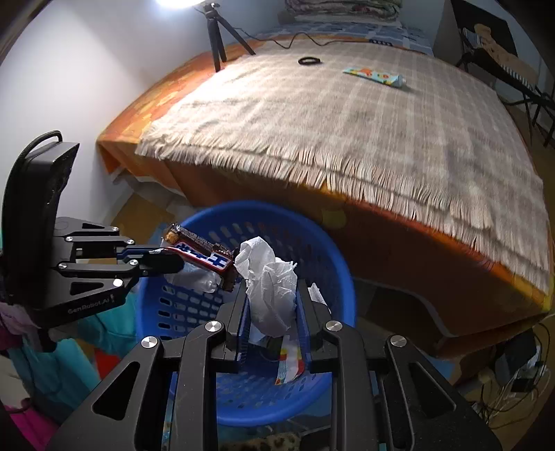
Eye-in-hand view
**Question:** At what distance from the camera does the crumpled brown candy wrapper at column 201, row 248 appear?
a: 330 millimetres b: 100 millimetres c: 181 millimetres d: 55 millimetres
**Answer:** c

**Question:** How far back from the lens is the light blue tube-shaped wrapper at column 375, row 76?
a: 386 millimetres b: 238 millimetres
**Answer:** b

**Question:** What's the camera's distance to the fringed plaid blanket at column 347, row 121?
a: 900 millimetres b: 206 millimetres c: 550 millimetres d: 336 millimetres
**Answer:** b

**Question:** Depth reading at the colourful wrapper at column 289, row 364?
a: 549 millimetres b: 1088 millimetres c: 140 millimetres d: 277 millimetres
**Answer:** d

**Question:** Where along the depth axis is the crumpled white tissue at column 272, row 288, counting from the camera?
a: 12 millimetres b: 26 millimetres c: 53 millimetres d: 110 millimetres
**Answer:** d

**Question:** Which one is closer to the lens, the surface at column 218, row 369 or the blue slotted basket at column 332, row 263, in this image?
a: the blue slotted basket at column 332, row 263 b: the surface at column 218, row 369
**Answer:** b

